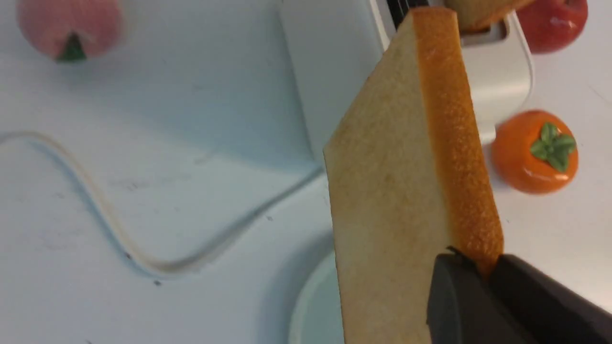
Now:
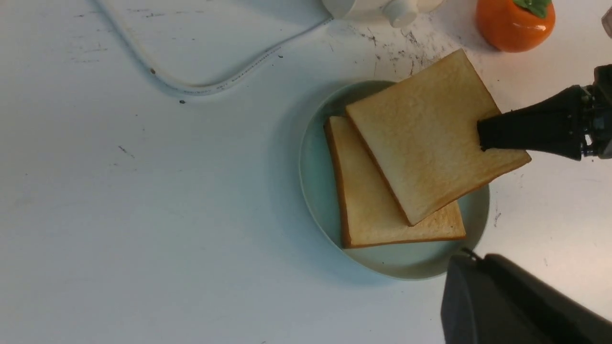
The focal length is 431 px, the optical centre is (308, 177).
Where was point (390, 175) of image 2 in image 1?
out of view
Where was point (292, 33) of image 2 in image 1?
[282, 188]
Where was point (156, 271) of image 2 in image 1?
out of view
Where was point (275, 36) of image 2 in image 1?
[263, 194]
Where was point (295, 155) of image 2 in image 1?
[274, 336]
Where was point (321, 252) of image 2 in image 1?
out of view
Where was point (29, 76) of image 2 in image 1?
[5, 272]
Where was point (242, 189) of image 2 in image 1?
out of view
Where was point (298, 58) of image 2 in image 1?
[286, 218]
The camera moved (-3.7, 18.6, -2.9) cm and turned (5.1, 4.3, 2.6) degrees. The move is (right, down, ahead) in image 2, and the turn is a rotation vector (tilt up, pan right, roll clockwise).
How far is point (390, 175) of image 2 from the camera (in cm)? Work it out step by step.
Match in image 1: out of view, so can't triangulate
Estimated depth ≈ 35.6 cm
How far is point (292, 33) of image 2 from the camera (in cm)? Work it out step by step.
Match in image 1: (282, 188)
Lens distortion: small
Without the rotation = (282, 188) rotated by (-5.1, -4.3, -2.6) degrees = (250, 229)
Disparity in y = 229 − 33 = 196 px
Pixels from centre = 229 − 177 = 52 px
Depth = (focal length × move down − pixels from centre × move ahead) ÷ disparity = (431 × 18.6 − 52 × (-2.9)) ÷ 196 = (8016.6 − (-150.8)) ÷ 196 = 8167.4 ÷ 196 = 41.7 cm
